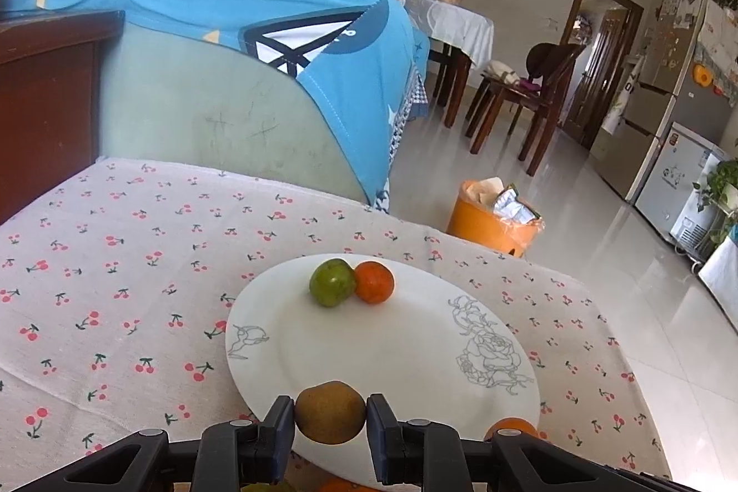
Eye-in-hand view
(1) How wide does the green fruit near (331, 283) measure?
A) 5.4 centimeters
B) 3.2 centimeters
Solution: B
(2) Depth reading at the green fruit near (331, 283)?
A) 27.6 centimeters
B) 6.2 centimeters
C) 13.1 centimeters
Solution: A
(3) Need depth of the orange bin from the camera.
A) 79.2 centimeters
B) 168.3 centimeters
Solution: A
(4) How far is the brown-green fruit near (331, 411) from the green fruit near (331, 283)?
A) 14.6 centimeters
B) 8.3 centimeters
Solution: A
